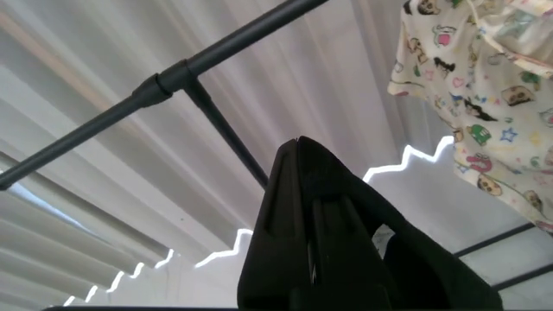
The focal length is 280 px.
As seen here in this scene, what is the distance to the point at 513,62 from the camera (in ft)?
1.401

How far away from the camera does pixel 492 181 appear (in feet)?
2.097

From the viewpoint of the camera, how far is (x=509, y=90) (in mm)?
473

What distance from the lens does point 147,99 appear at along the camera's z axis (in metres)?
0.364

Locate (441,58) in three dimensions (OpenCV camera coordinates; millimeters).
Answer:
(288, -176, 484)

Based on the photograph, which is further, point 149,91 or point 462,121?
point 462,121

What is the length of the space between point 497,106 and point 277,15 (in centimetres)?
43.2

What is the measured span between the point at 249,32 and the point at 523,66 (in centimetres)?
41.3

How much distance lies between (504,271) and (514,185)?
62.4 cm

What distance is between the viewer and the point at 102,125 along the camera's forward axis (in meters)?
0.388

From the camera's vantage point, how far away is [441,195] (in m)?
1.247

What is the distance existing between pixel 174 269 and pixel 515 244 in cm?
156.7

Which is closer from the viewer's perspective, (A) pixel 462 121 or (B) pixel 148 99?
(B) pixel 148 99

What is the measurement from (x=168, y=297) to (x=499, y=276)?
1.506 metres

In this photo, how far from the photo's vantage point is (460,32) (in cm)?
44.2

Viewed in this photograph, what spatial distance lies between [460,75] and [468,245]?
36.17 inches

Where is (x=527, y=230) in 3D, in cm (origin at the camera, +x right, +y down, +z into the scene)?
(95.6, 26.8, 106.3)

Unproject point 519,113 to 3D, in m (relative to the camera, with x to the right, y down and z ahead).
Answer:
(0.439, -0.083, 0.502)

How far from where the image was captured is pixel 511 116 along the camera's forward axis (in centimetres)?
51.1

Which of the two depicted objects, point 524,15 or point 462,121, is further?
point 462,121

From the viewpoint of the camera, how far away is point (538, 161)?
53.8cm
